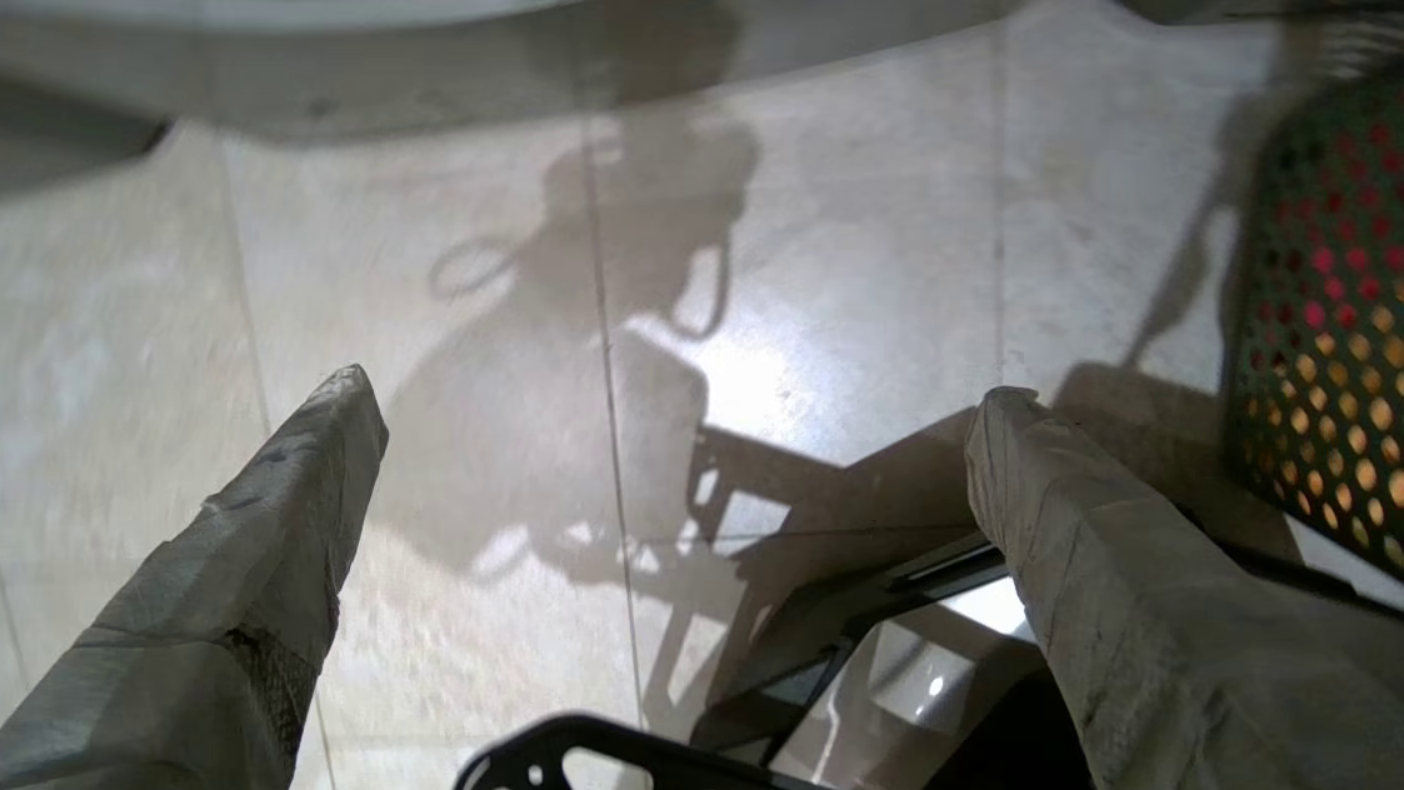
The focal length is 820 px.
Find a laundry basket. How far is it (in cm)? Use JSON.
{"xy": [1323, 325], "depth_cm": 54.8}
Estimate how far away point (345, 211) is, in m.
0.73
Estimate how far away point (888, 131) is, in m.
0.67
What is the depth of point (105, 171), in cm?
74.1
